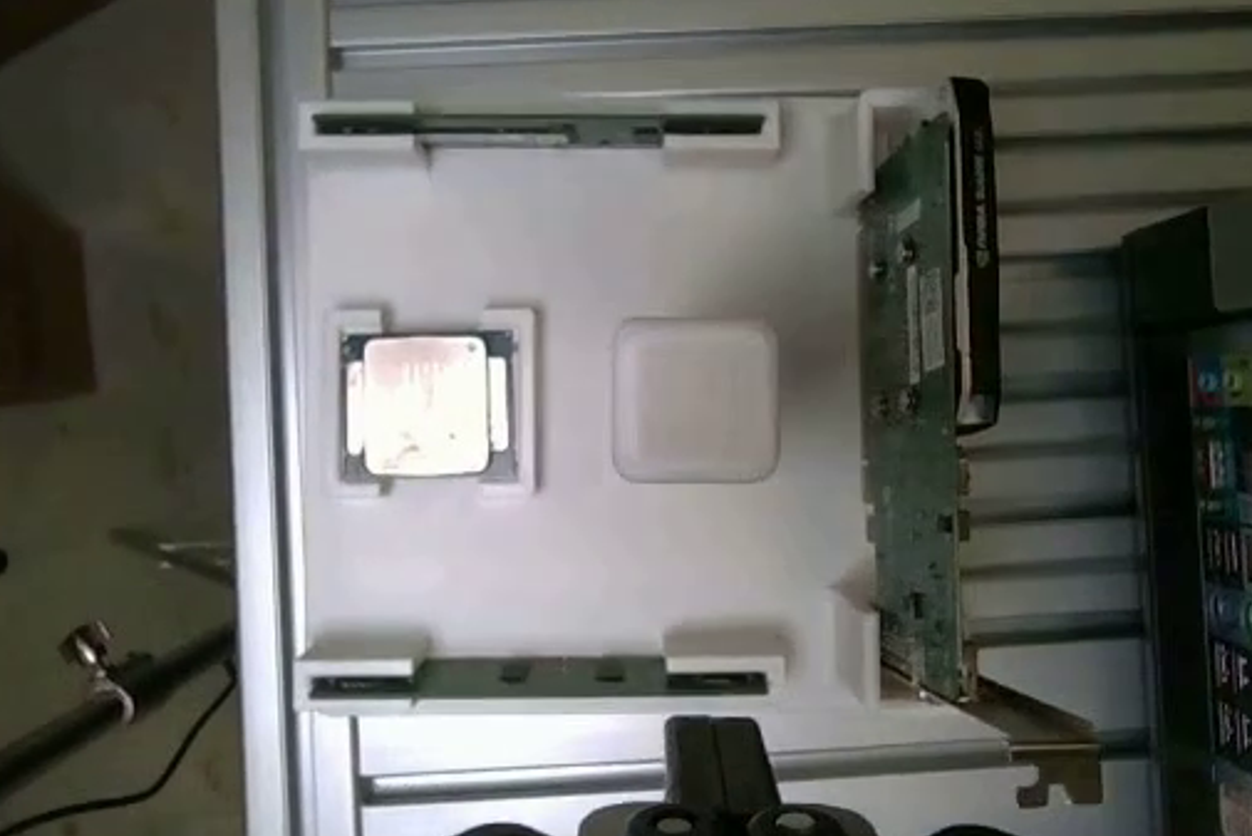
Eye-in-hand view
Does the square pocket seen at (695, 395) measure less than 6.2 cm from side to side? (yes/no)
yes
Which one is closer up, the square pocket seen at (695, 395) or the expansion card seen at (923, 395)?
square pocket
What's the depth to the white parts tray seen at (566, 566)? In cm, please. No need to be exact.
31
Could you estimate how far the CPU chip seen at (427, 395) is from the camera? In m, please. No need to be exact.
0.30
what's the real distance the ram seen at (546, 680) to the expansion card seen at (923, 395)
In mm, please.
139
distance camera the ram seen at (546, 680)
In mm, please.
293
